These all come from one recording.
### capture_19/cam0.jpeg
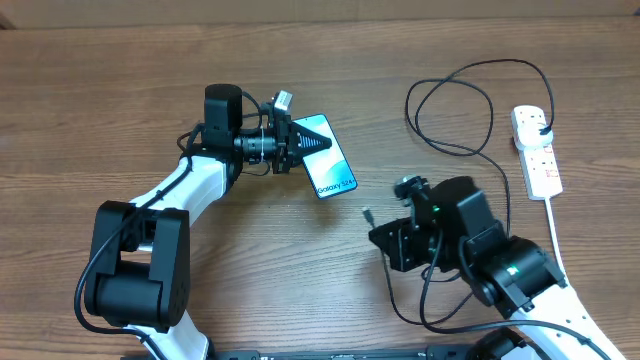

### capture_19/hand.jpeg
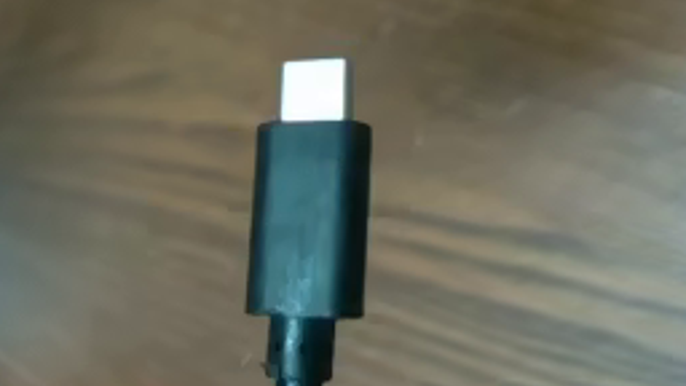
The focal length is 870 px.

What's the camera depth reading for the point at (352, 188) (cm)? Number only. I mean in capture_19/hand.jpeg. 9.0
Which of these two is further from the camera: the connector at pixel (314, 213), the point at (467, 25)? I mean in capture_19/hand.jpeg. point at (467, 25)
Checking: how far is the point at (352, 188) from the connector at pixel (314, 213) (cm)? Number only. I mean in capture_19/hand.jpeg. 0.5
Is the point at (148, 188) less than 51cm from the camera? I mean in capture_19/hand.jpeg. Yes
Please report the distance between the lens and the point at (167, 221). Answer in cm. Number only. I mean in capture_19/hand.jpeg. 34.1
